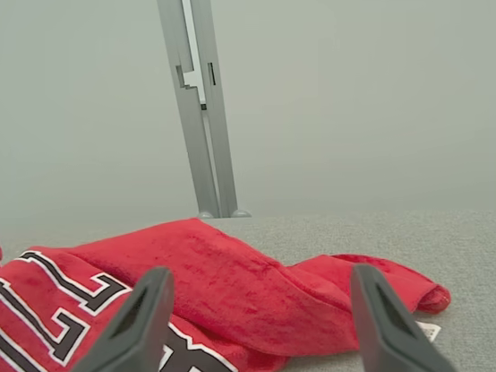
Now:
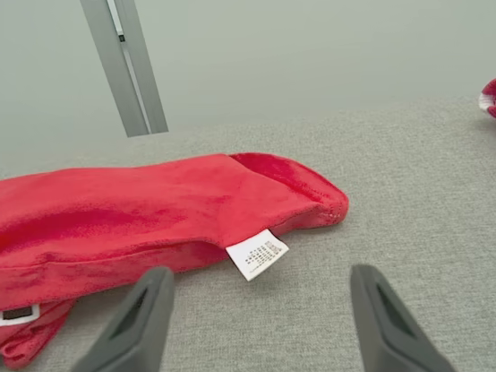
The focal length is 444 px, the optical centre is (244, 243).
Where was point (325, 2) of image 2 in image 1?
[397, 104]
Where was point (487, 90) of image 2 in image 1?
out of view
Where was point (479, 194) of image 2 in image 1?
out of view
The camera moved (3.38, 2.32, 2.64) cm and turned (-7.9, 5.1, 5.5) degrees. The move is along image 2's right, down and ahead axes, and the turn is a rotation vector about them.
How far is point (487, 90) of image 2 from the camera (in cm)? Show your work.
Match in image 1: out of view, so can't triangulate
Depth by eye ~ 34.2 cm
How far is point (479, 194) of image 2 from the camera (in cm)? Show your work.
Match in image 1: out of view, so can't triangulate
Depth by eye ~ 27.8 cm
